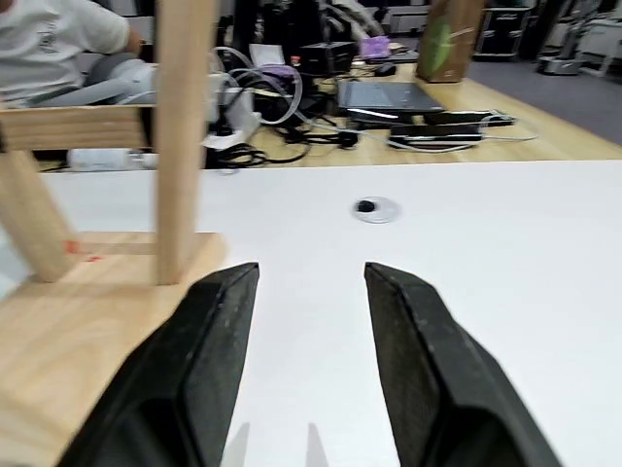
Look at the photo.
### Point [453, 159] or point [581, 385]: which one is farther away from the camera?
point [453, 159]

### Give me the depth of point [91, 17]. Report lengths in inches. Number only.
36.9

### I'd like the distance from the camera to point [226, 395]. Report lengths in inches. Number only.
2.8

